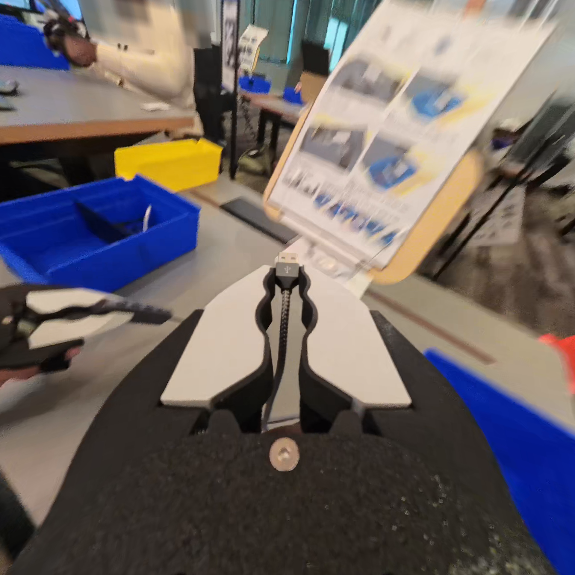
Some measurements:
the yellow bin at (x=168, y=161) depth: 664 mm
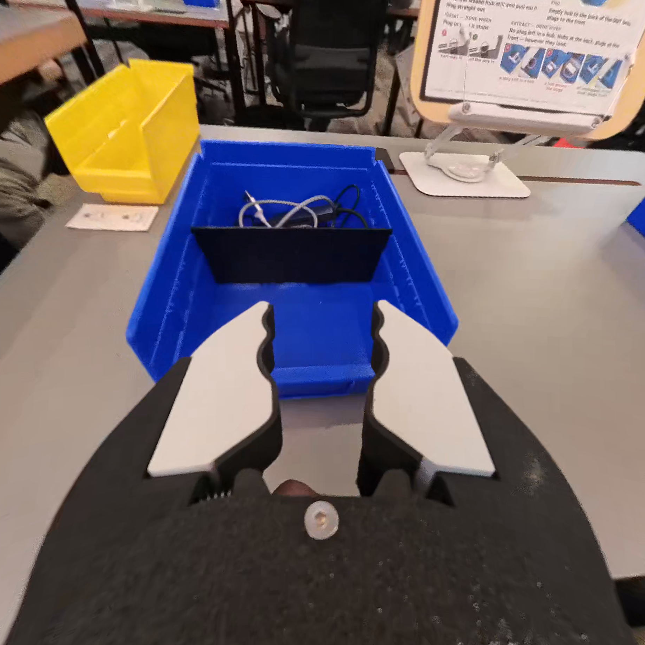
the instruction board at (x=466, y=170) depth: 543 mm
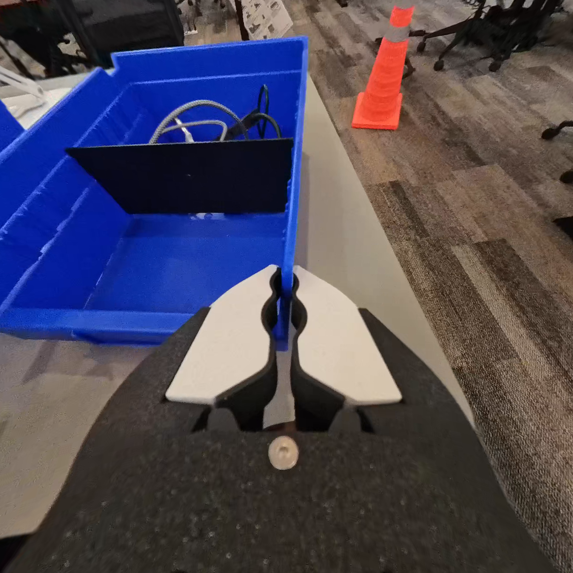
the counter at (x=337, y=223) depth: 249 mm
